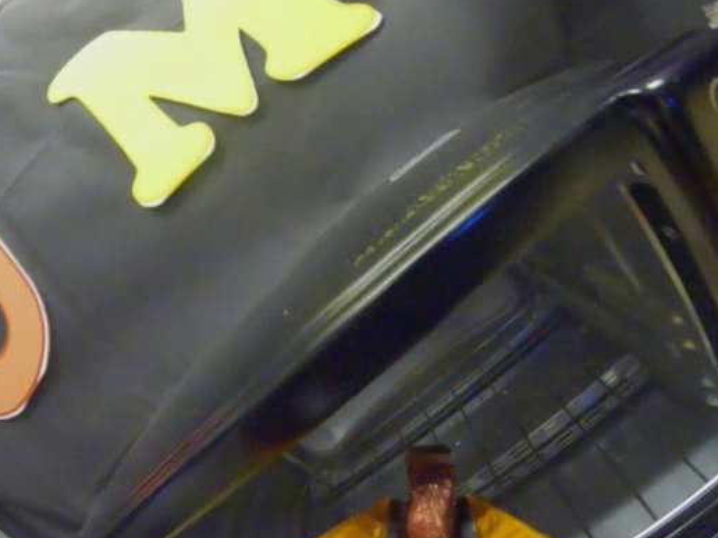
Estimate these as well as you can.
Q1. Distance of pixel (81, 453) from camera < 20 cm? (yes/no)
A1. No

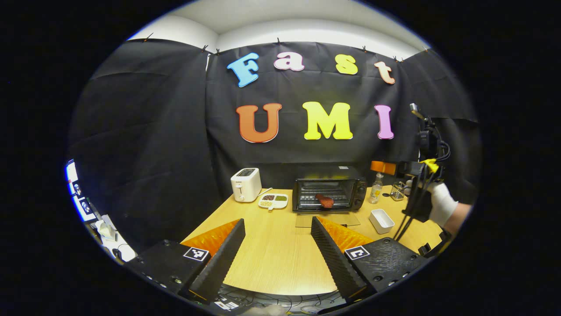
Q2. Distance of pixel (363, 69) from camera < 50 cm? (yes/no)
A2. No

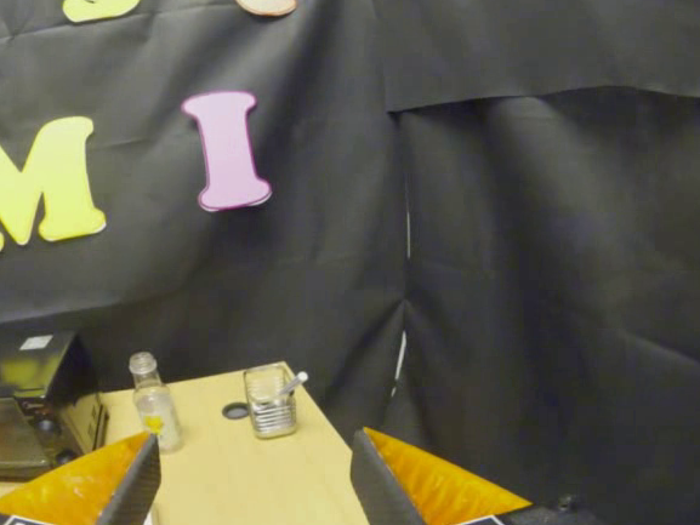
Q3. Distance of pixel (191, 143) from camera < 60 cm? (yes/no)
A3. No

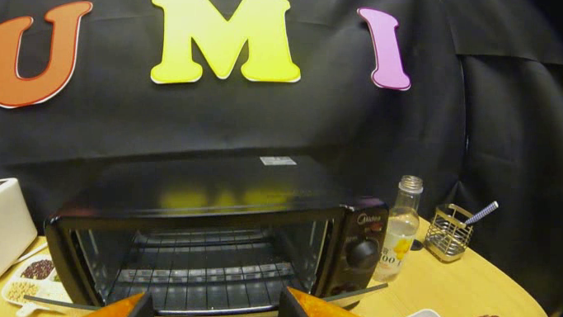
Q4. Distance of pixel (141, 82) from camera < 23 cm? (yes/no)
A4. No

